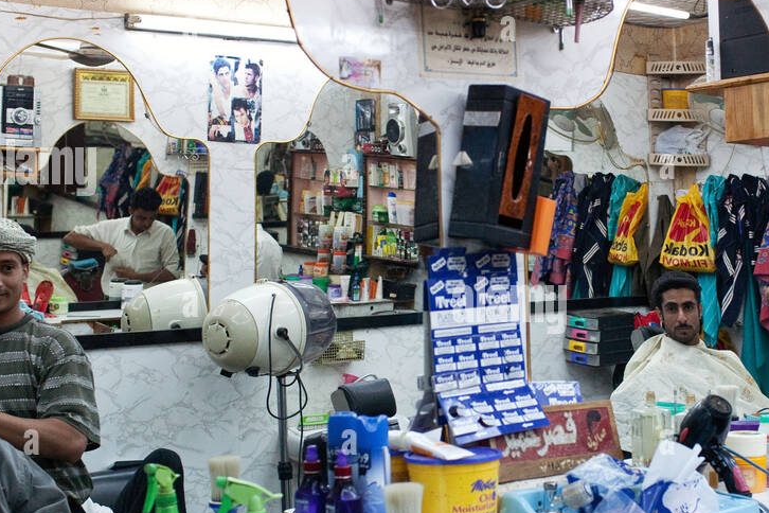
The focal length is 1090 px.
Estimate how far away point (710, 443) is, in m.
2.869
